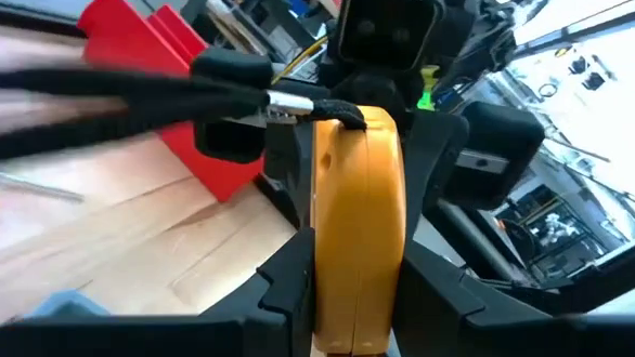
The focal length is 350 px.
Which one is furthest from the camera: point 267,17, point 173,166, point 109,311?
point 267,17

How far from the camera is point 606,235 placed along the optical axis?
3812 mm

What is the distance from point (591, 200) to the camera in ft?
13.118

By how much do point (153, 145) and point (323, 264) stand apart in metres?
0.420

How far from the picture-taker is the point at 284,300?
0.062 m

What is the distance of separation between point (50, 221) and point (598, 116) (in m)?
5.097

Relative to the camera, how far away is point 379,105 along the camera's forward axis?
7.28 inches

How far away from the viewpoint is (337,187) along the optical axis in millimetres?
76

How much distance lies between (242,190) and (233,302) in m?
0.470

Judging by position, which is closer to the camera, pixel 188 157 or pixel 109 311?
pixel 109 311

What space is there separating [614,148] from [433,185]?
502.2cm

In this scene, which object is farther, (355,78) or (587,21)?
(587,21)

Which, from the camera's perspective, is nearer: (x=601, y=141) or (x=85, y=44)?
(x=85, y=44)

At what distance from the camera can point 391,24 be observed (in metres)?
0.174

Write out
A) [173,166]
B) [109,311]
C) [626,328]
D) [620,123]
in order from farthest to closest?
[620,123], [173,166], [109,311], [626,328]

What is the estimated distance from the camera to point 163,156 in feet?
1.450

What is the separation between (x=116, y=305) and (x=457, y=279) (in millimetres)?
292

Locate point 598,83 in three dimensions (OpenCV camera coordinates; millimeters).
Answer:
(3186, -1074, 3907)

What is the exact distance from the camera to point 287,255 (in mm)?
83

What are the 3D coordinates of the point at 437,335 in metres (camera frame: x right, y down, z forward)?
(0.023, 0.030, 0.066)

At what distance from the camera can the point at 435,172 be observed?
17.6 centimetres

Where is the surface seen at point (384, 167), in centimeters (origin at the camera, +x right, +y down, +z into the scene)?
(1.4, -0.2, 7.6)

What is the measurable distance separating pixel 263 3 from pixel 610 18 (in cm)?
337.9
